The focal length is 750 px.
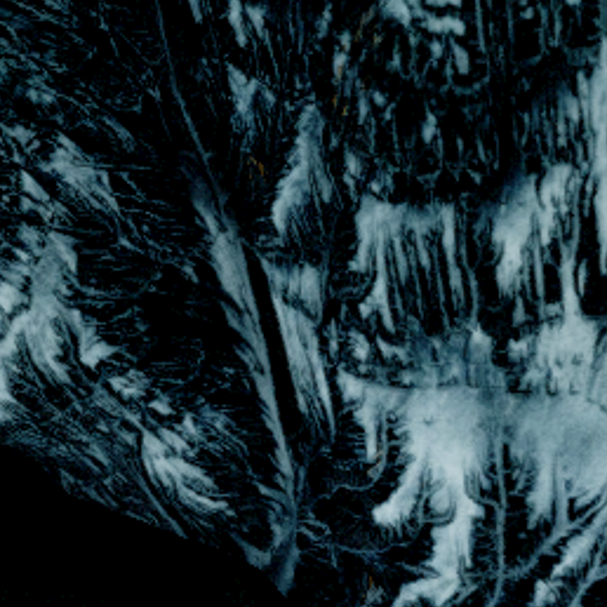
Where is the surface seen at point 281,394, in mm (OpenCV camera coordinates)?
(-38, 130, 1226)

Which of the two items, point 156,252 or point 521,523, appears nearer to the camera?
point 156,252

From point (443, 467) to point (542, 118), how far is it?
0.54 m

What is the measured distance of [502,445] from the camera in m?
1.07

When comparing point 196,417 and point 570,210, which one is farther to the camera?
point 196,417

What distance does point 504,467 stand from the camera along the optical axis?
1.08 meters

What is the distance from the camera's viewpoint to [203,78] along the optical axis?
889mm

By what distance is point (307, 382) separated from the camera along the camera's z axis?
45.2 inches

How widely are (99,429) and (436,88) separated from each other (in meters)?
0.76

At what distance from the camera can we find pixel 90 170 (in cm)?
94

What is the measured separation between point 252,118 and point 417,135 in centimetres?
22

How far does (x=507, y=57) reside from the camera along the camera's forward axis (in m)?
0.66

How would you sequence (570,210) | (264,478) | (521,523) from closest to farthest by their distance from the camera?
(570,210)
(521,523)
(264,478)

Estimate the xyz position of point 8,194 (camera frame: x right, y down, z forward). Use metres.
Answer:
(-0.36, -0.13, 0.90)

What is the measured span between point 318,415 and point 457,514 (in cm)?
23

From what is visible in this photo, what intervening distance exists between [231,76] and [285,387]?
0.52 meters

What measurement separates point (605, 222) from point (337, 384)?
0.47 metres

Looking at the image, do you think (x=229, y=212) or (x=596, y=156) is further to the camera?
(x=229, y=212)

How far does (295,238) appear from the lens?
37.8 inches

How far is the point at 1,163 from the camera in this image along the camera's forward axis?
88 cm

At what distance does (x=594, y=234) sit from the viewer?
808 mm

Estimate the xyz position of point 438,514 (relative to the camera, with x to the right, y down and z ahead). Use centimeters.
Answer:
(18, 27, 113)

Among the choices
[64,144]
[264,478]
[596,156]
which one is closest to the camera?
[596,156]
